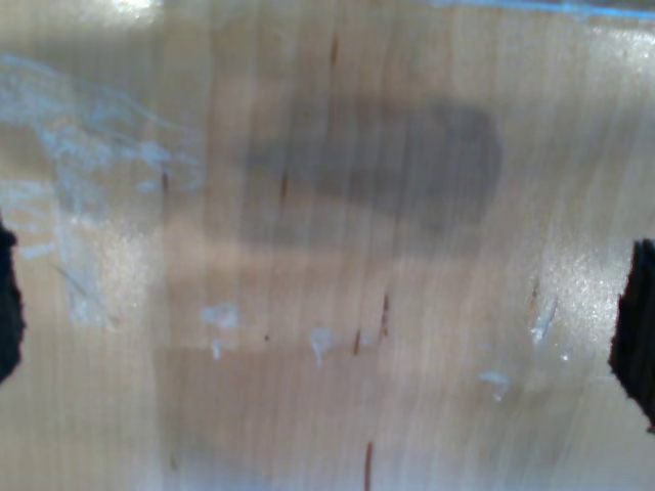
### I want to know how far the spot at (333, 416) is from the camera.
approx. 12 cm

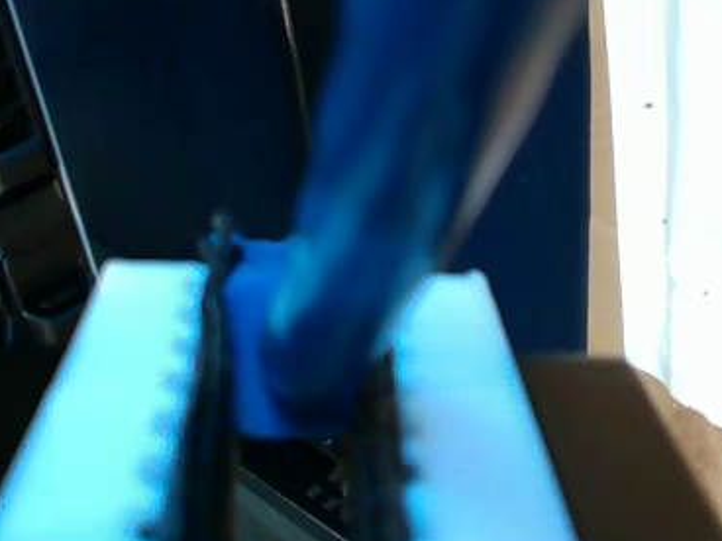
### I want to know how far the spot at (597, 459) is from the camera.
approx. 8 cm

